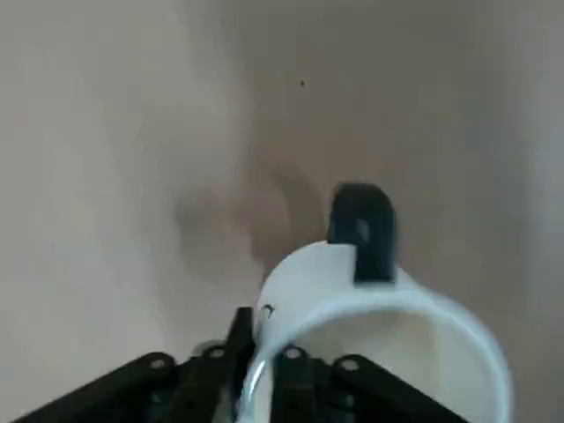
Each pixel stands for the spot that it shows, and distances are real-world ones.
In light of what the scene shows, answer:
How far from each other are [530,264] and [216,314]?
187 millimetres

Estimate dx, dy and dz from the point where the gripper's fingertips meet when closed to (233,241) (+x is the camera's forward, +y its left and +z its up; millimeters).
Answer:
(34, 19, 37)

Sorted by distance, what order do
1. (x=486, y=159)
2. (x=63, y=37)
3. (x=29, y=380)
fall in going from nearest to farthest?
(x=63, y=37)
(x=486, y=159)
(x=29, y=380)

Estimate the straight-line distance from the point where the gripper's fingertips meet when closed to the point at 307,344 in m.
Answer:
0.03

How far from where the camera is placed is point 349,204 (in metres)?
0.13

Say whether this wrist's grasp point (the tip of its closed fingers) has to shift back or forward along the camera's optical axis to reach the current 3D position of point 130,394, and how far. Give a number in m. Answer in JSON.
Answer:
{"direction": "back", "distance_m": 0.064}

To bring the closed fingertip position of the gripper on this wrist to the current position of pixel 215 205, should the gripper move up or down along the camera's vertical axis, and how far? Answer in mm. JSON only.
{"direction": "up", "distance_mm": 56}

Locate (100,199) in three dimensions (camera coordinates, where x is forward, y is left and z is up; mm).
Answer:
(181, 98, 9)

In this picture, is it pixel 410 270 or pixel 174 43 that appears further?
pixel 410 270

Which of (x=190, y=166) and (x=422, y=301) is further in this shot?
(x=190, y=166)

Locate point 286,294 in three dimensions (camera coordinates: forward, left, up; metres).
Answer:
(0.136, -0.001, -0.031)

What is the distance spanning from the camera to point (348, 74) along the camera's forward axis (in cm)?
17.1

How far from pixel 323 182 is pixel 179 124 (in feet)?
0.27

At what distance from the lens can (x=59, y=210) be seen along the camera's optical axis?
18.2 cm

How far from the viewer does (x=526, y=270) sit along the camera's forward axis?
0.20 meters

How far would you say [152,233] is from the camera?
0.19m

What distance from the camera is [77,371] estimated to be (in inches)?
8.08

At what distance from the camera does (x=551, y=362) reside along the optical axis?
0.22 m

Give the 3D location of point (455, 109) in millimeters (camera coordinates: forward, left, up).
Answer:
(177, -90, 56)

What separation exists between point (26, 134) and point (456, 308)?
0.26 meters

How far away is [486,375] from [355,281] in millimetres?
67

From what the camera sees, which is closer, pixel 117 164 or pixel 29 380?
pixel 117 164

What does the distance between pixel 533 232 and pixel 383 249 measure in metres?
0.13

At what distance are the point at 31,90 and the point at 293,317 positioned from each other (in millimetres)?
168

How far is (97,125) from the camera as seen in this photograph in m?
0.17

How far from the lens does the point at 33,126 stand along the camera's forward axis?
0.17 metres

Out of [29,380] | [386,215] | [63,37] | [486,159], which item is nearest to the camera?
[386,215]
